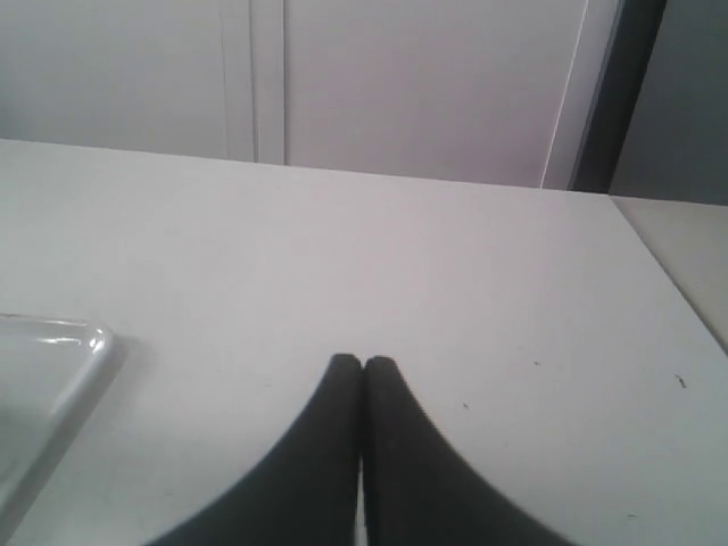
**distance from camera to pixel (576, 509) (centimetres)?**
Estimated at 32.1 cm.

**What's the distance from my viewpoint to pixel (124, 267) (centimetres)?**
Looks like 50.8 cm.

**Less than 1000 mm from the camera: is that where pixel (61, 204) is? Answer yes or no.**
yes

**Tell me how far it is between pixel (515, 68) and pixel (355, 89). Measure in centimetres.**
Just about 30.8 cm.

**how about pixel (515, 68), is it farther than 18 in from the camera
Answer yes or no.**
yes

